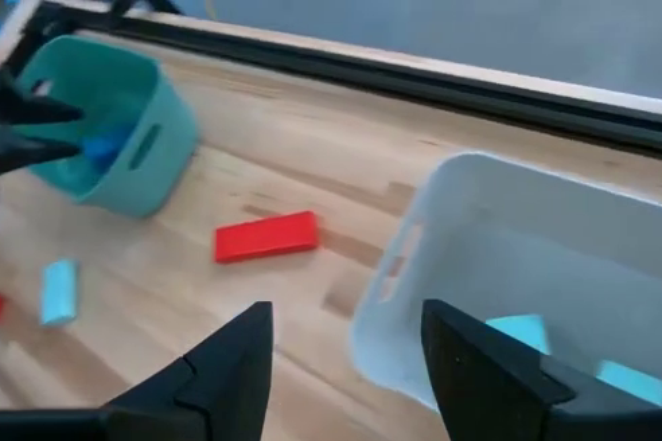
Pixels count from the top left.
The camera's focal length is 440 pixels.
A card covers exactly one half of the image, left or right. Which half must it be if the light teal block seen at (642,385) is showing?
left
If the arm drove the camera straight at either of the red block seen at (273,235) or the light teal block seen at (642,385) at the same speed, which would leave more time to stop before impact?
the red block
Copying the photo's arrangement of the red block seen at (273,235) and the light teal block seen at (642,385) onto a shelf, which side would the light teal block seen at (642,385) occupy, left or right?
right
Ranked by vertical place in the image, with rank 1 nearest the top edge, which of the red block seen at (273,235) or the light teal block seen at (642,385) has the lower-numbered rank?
the red block
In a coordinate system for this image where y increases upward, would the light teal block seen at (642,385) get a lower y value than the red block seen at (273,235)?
yes
